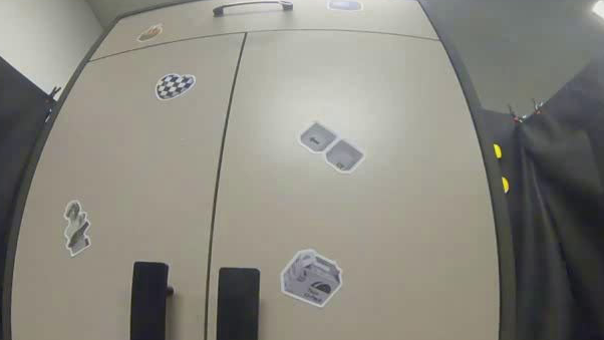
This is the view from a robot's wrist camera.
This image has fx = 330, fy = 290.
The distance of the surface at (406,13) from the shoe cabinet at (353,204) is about 351 millimetres.
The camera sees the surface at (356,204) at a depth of 259 millimetres.
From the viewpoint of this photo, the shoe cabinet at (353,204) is 259 millimetres away.
